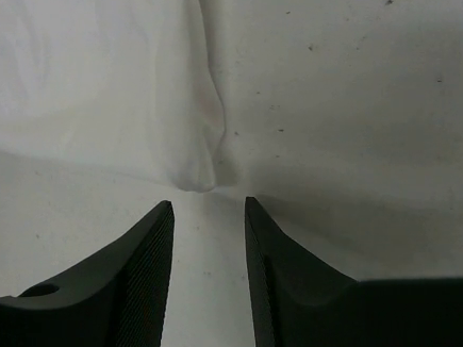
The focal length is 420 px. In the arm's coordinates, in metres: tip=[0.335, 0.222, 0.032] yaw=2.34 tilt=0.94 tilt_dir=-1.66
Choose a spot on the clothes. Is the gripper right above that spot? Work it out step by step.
Clothes: pixel (61, 33)
Going straight down, the gripper lands at: (232, 199)
Error right in the image ≈ -0.109 m
Error up in the image ≈ 0.066 m
Image right, in the arm's axes = (cos(yaw), sin(yaw)) = (cos(2.34), sin(2.34)) = (-0.696, 0.718)
Image up, in the arm's axes = (-sin(yaw), cos(yaw)) = (-0.718, -0.696)
Move = error right * image right + error up * image up = -0.109 * (-0.696, 0.718) + 0.066 * (-0.718, -0.696) = (0.028, -0.124) m
New position = tip + move = (0.335, 0.222) + (0.028, -0.124) = (0.363, 0.098) m
Distance to move = sqrt(0.028^2 + (-0.124)^2) = 0.127 m
Lined up (within 0.02 m)? 0.127 >= 0.02, so no
